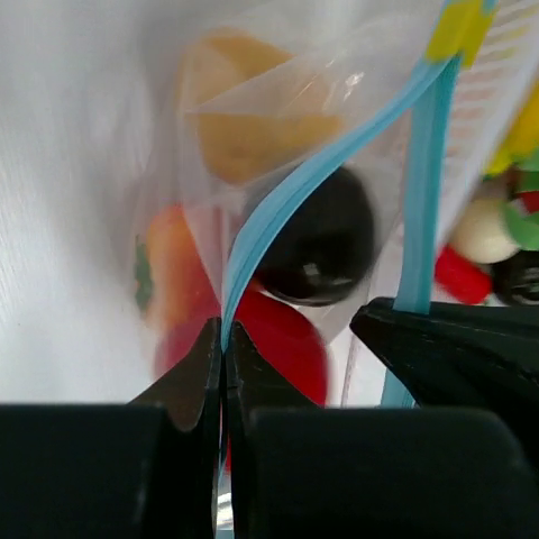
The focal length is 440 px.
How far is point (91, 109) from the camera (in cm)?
23.1
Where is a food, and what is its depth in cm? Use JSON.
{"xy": [319, 255], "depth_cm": 18.4}
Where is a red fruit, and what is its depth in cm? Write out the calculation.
Location: (459, 277)
Opposite edges: (450, 293), (471, 264)
Apparent size = sqrt((471 - 450)**2 + (293 - 264)**2) = 36 px
Actual size ~ 2.8 cm
Depth = focal length * actual size / apparent size = 440 * 2.8 / 36 = 34.2 cm
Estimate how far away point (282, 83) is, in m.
0.259
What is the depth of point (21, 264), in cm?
25.1
